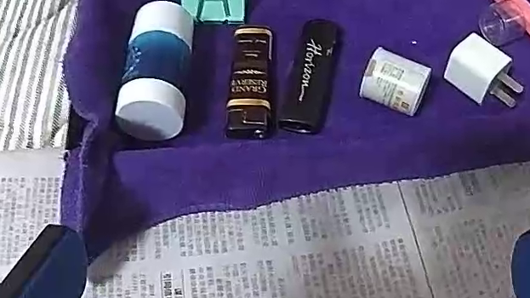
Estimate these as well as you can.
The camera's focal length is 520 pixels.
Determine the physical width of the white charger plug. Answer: About 1.3 inches.
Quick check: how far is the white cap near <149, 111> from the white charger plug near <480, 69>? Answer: About 7.0 inches.
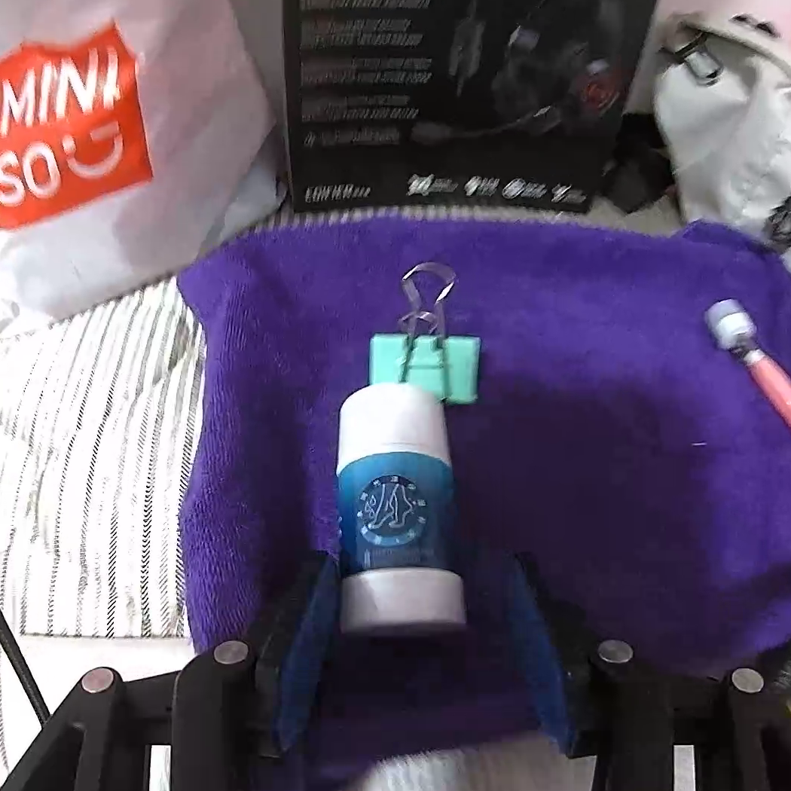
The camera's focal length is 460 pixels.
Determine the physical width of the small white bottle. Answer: About 1.3 inches.
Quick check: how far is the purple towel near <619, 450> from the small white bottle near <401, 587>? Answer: About 4.6 inches.
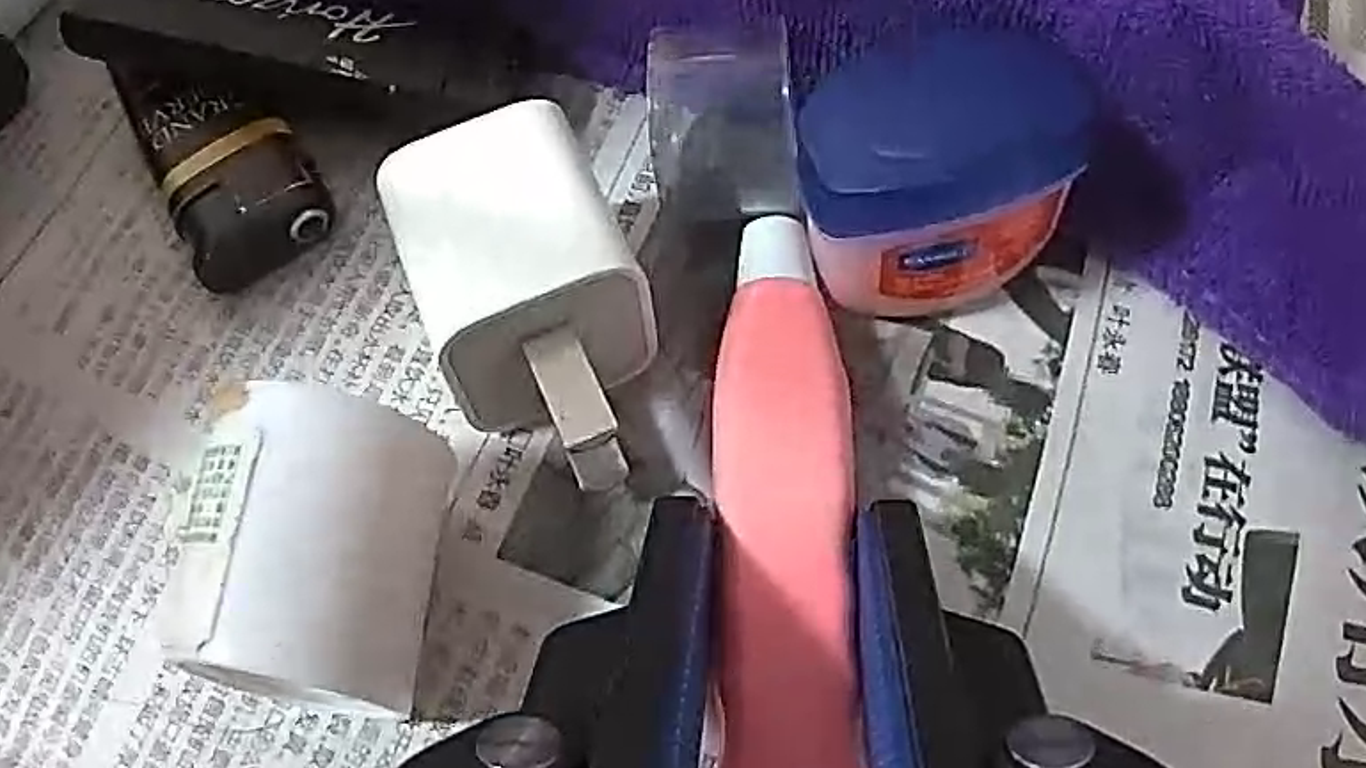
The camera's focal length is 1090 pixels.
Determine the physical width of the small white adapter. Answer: About 1.0 inches.
